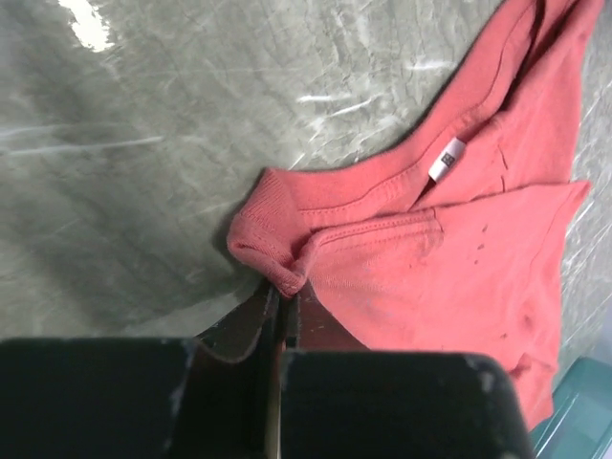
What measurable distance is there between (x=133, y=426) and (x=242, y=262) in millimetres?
104

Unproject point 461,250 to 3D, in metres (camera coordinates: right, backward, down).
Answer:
(0.093, -0.222, 0.011)

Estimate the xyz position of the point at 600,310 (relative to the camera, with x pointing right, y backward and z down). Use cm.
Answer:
(48.3, -60.5, 12.8)

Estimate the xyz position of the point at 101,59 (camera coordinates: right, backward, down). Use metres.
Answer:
(-0.051, -0.092, -0.043)

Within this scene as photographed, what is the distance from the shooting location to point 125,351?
0.109 feet

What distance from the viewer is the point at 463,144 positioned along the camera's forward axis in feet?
0.605

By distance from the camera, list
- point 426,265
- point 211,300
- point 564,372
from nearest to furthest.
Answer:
1. point 211,300
2. point 426,265
3. point 564,372

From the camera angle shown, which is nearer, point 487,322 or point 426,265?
point 426,265

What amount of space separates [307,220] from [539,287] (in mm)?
285

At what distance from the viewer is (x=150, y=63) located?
9.9 centimetres

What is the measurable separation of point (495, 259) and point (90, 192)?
0.817 ft

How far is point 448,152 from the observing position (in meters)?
0.183

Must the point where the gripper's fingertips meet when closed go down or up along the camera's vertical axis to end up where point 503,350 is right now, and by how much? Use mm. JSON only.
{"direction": "down", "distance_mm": 85}

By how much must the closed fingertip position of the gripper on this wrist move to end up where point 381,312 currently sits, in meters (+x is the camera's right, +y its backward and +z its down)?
(0.046, -0.049, 0.025)

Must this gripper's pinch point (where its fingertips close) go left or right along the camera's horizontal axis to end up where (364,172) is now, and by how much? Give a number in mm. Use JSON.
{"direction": "right", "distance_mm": 31}

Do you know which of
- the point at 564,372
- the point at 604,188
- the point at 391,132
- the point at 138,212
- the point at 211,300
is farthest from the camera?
the point at 564,372

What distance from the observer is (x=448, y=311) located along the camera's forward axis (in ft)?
0.806

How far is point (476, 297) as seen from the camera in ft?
0.859

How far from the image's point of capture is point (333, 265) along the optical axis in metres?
0.164

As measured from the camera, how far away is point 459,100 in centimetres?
17.8

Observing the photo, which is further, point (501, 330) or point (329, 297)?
point (501, 330)

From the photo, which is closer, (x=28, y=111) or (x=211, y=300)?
(x=28, y=111)

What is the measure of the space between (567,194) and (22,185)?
12.92 inches

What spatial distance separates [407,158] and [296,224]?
64 mm

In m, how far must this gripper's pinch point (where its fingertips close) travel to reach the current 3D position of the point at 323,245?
0.019

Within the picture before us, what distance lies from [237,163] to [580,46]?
218 mm

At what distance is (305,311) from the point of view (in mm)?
97
